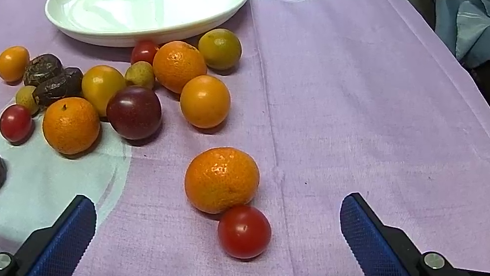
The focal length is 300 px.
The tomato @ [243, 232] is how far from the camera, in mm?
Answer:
148 millimeters
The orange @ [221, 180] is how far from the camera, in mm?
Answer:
159 millimeters
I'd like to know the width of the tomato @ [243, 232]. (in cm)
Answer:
2.8 centimeters
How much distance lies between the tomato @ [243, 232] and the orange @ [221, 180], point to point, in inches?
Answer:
1.2 inches
